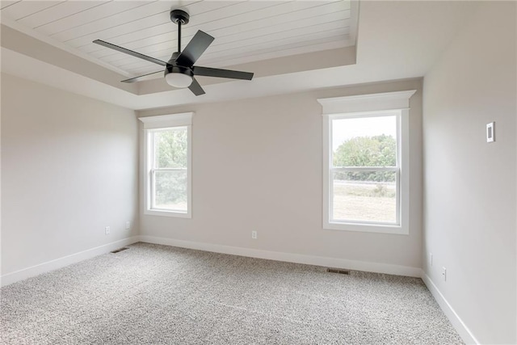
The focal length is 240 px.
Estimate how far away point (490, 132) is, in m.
1.50
